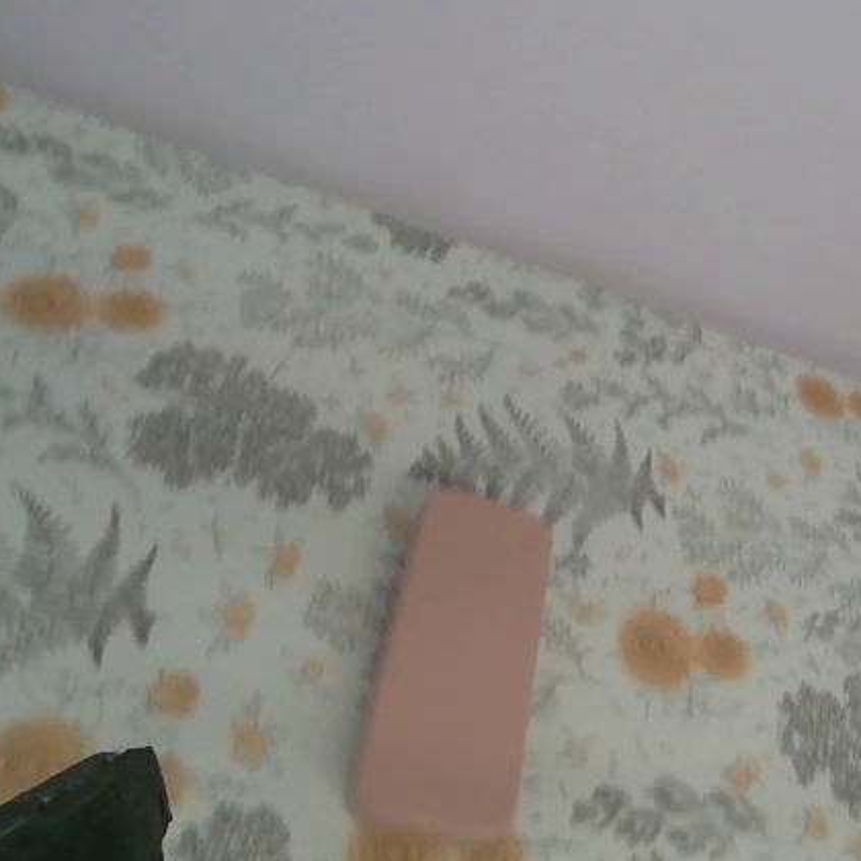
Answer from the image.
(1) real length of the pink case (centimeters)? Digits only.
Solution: 15.9
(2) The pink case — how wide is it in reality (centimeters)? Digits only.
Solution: 6.9
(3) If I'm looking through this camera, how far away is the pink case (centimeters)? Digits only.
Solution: 38.0
